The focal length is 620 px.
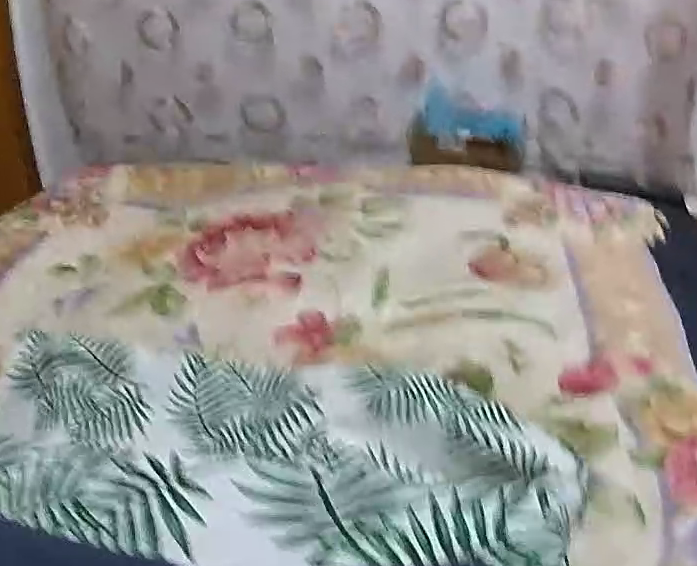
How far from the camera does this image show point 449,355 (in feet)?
2.552

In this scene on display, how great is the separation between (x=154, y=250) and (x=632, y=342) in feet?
2.550

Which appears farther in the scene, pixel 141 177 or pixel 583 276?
pixel 141 177

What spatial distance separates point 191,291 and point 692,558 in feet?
2.474

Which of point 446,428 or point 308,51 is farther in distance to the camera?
point 308,51

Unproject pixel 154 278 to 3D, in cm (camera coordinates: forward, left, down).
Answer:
(96.4, 30.6, -1.7)

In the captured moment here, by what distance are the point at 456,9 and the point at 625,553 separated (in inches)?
67.02

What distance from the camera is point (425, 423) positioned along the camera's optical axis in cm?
31.3

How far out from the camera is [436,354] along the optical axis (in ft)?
2.555

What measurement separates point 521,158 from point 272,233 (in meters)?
0.929

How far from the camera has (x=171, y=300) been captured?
0.903 metres

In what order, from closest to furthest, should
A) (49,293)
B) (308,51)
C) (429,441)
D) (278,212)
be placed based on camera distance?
1. (429,441)
2. (49,293)
3. (278,212)
4. (308,51)

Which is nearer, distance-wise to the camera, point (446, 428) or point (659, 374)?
point (446, 428)

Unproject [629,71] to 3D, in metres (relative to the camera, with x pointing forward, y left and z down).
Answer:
(1.755, -0.836, -0.708)

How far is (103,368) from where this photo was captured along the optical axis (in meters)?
0.363

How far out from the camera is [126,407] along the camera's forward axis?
1.090ft

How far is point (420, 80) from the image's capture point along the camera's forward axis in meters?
1.934

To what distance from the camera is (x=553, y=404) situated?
0.694 meters

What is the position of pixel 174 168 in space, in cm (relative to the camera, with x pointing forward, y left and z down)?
(140.4, 40.1, -27.7)

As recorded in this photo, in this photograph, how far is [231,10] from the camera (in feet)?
6.256

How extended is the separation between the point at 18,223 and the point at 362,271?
742mm

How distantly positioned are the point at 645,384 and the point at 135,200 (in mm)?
1018

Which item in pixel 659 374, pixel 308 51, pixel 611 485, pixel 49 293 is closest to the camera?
pixel 611 485
